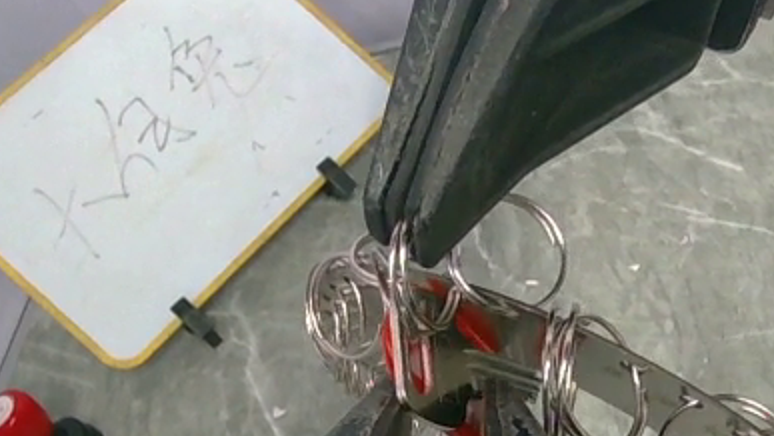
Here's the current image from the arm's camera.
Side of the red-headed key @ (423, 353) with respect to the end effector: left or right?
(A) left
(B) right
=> (A)
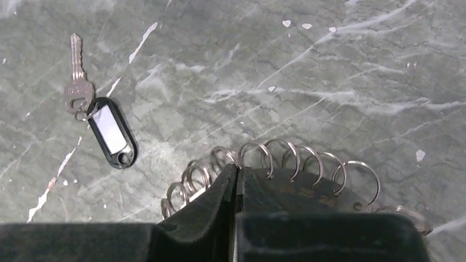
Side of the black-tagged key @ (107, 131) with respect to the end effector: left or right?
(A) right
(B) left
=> (B)
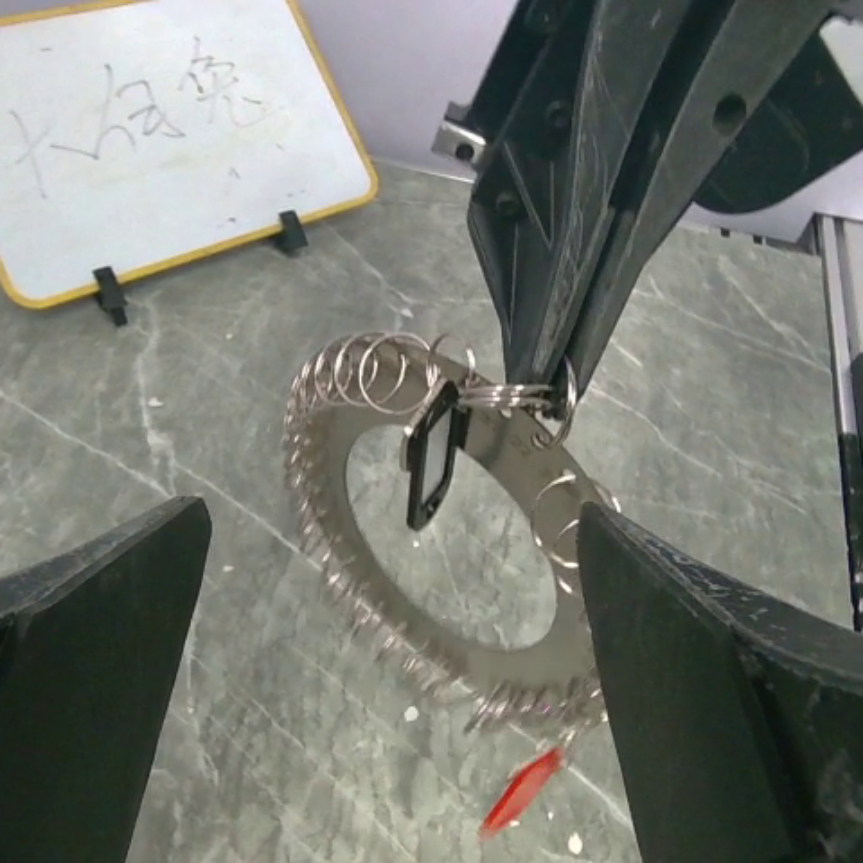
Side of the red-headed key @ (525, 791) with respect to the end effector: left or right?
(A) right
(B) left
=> (A)
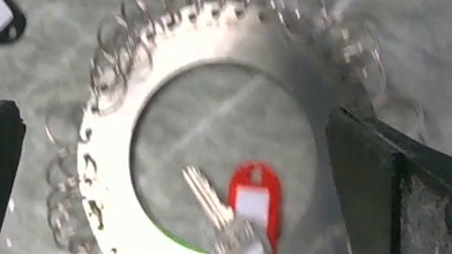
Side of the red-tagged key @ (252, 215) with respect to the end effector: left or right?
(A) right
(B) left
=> (A)
